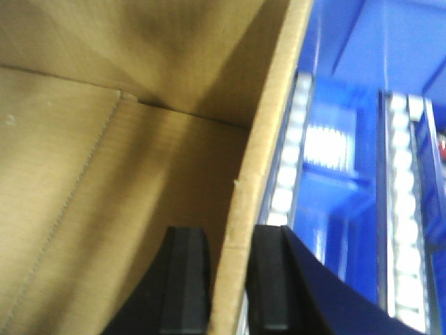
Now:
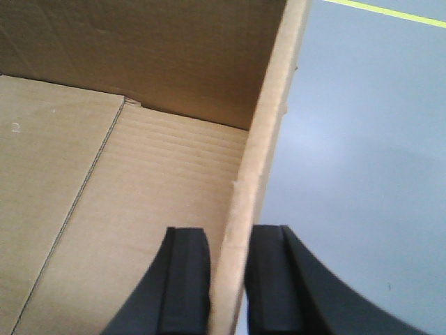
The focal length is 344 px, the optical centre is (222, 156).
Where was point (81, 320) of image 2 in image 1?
[80, 271]
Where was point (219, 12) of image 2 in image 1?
out of view
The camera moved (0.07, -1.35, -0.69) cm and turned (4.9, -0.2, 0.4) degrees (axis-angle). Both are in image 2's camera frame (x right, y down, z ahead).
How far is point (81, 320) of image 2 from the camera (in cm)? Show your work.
In image 1: (80, 271)
Lens distortion: small
Without the rotation = (80, 271) rotated by (-4.9, 0.2, -0.4) degrees = (78, 306)
Parallax in y = 306 - 320 = -14 px
Pixels from centre = 306 - 156 = 150 px
Depth = (focal length · move down - pixels from centre · move ahead) / parallax = (344 · (-1.35) - 150 · (-0.69)) / (-14) = (-464.4 - (-103.5)) / (-14) = -360.9 / (-14) = 25.8 cm
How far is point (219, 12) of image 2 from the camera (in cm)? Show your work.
In image 1: out of view, so can't triangulate
Depth ≈ 20.9 cm
